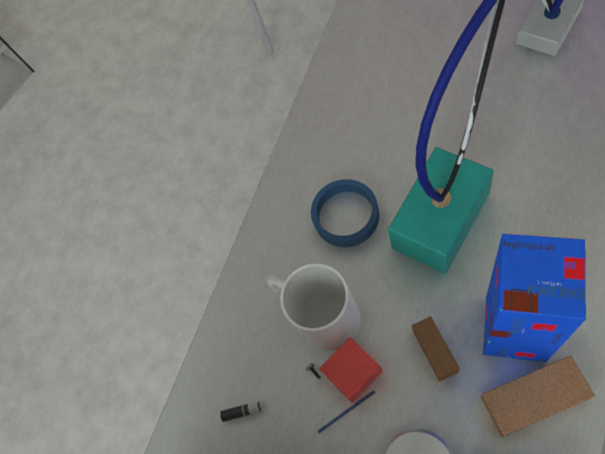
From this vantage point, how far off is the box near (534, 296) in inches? 20.8
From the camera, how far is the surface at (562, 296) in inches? 20.6
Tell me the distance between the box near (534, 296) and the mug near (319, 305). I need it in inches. 12.5
